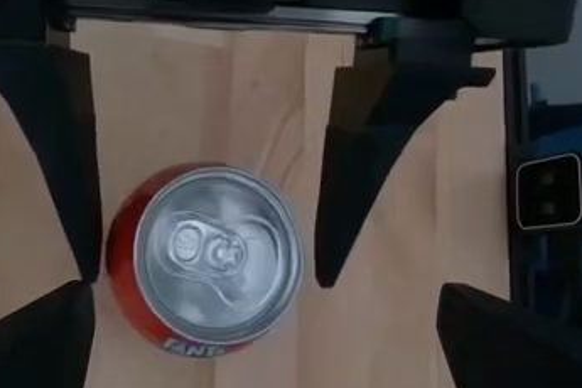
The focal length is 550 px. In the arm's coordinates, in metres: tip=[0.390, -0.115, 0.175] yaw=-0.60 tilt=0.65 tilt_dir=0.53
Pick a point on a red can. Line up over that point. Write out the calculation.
Red can: at (204, 255)
Spot straight below the gripper: (205, 324)
Gap right in the picture ≈ 0.000 m
Gap up in the picture ≈ 0.021 m
Picture right, in the arm's axes = (cos(yaw), sin(yaw)) = (cos(-0.60), sin(-0.60)) = (0.825, -0.565)
Picture up, in the arm's axes = (-sin(yaw), cos(yaw)) = (0.565, 0.825)
Move = gap right × picture right + gap up × picture up = 0.000 × (0.825, -0.565) + 0.021 × (0.565, 0.825) = (0.012, 0.017) m
New position = tip + move = (0.390, -0.115) + (0.012, 0.017) = (0.402, -0.098) m
Distance to move = √(0.012² + 0.017²) = 0.021 m
Already lined up (within 0.02 m)? 0.021 ≥ 0.02, so no
